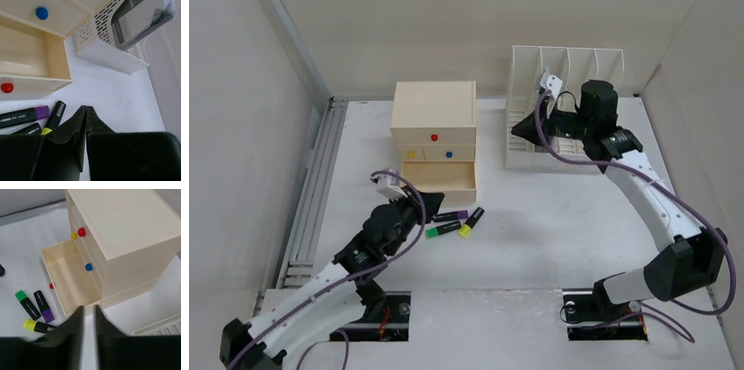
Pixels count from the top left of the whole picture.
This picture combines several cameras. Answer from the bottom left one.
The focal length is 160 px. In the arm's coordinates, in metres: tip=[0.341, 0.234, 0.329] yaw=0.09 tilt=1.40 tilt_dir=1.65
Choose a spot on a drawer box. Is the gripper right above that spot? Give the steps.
Drawer box: at (126, 225)
Spot straight below the gripper: (88, 354)
Offset right in the image ≈ 0.065 m
Offset up in the image ≈ 0.183 m
Image right, in the arm's axes = (cos(yaw), sin(yaw)) = (cos(0.09), sin(0.09)) = (0.996, 0.090)
Image up, in the arm's axes = (-sin(yaw), cos(yaw)) = (-0.090, 0.996)
Move = offset right × image right + offset up × image up = 0.065 × (0.996, 0.090) + 0.183 × (-0.090, 0.996) = (0.048, 0.188) m
Target = tip + move = (0.341, 0.234) + (0.048, 0.188) = (0.389, 0.422) m
Distance to move = √(0.048² + 0.188²) = 0.194 m
Lined up (within 0.02 m)? 0.194 ≥ 0.02, so no
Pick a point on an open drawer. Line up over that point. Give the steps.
Open drawer: at (65, 278)
Spot straight below the gripper: (88, 354)
Offset right in the image ≈ -0.076 m
Offset up in the image ≈ 0.224 m
Image right, in the arm's axes = (cos(yaw), sin(yaw)) = (cos(0.09), sin(0.09)) = (0.996, 0.090)
Image up, in the arm's axes = (-sin(yaw), cos(yaw)) = (-0.090, 0.996)
Move = offset right × image right + offset up × image up = -0.076 × (0.996, 0.090) + 0.224 × (-0.090, 0.996) = (-0.096, 0.216) m
Target = tip + move = (0.341, 0.234) + (-0.096, 0.216) = (0.245, 0.450) m
Distance to move = √((-0.096)² + 0.216²) = 0.236 m
Already lined up (within 0.02 m)? 0.236 ≥ 0.02, so no
